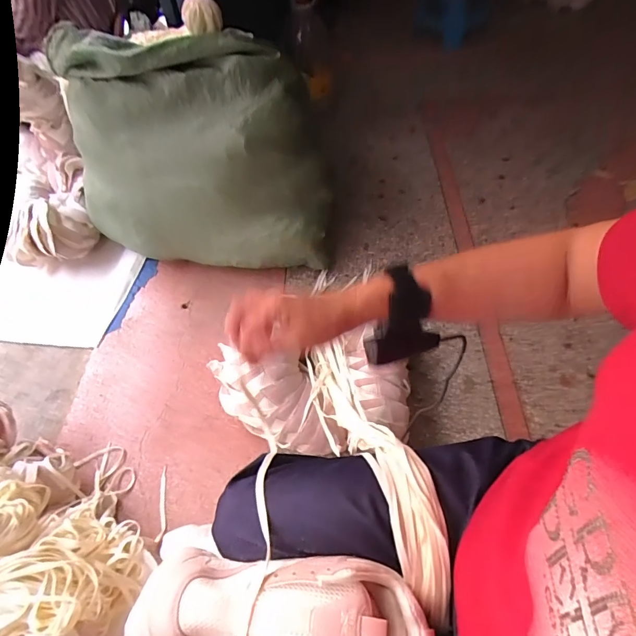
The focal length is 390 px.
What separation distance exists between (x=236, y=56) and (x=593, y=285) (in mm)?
863

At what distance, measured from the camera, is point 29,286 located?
4.246 ft

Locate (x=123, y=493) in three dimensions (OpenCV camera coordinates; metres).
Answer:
(-0.417, 0.377, 0.832)

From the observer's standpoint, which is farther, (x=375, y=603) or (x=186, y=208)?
(x=186, y=208)

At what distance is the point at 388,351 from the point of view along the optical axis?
368mm

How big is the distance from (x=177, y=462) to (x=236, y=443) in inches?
5.39

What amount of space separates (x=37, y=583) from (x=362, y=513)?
569mm

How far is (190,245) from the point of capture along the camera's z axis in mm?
1075

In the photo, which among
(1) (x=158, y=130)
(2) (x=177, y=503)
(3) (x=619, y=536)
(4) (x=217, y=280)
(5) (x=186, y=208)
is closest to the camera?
(3) (x=619, y=536)

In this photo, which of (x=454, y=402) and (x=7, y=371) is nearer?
(x=454, y=402)

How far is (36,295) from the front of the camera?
129.7 cm

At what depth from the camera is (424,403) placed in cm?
94.1

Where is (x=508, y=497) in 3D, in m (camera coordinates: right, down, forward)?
(0.163, 0.154, 0.332)

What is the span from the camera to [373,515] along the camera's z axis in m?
0.387

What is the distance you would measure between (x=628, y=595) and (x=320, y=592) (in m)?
0.265

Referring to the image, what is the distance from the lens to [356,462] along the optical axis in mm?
450

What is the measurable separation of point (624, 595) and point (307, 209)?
47.01 inches

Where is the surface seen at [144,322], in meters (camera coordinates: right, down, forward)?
(-0.490, 0.014, 1.093)

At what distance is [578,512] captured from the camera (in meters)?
0.175

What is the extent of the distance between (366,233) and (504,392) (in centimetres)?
64.6

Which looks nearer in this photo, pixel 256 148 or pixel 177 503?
pixel 177 503

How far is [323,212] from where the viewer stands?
1.274m

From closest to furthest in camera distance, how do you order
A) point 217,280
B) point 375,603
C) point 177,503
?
1. point 375,603
2. point 177,503
3. point 217,280
